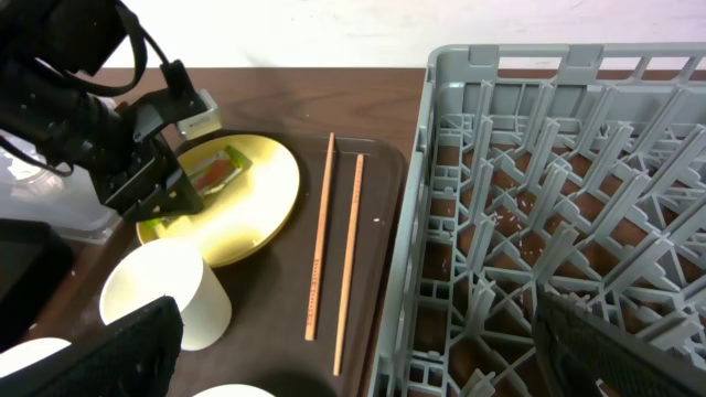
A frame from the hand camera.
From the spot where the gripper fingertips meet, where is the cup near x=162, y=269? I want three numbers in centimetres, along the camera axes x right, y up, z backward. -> (-15.0, -2.4, -19.1)
